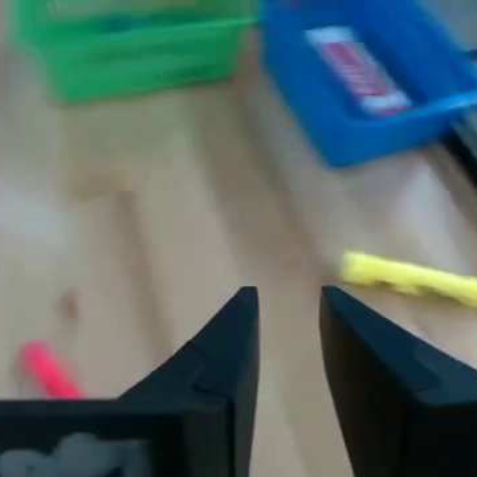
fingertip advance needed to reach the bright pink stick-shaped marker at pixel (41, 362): 82 mm
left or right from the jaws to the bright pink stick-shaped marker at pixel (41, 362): Left
